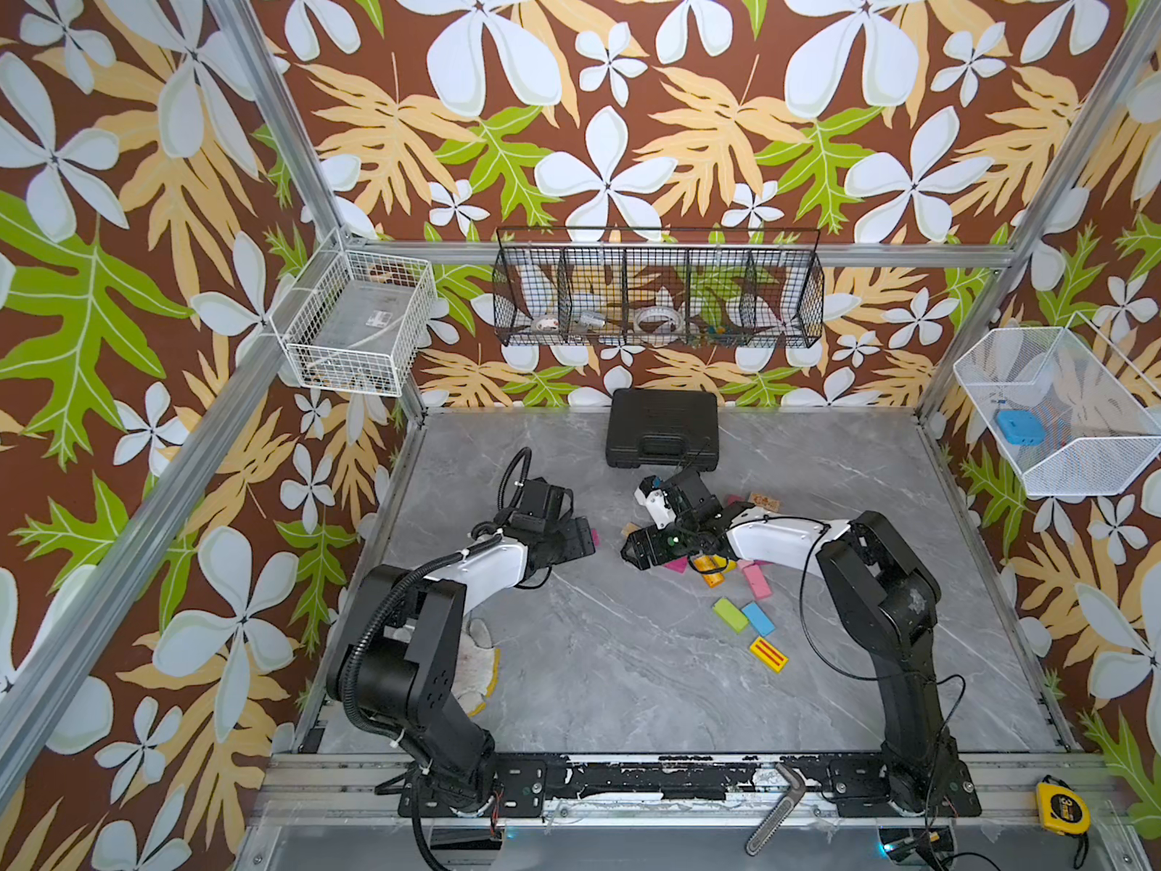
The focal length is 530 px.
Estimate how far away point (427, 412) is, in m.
1.258
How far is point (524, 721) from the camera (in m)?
0.817
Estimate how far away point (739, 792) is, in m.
0.763
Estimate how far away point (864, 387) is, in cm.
122.4
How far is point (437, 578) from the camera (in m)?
0.515
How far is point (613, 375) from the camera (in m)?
1.198
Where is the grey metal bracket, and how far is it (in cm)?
(796, 785), 75.2 cm
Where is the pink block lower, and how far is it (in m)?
(760, 589), 0.942 m
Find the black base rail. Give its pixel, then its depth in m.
(858, 787), 0.756 m
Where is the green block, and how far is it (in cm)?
(728, 612), 91.7 cm
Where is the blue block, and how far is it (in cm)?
(764, 625), 90.6 cm
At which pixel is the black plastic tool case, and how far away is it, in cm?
(675, 428), 114.4 cm
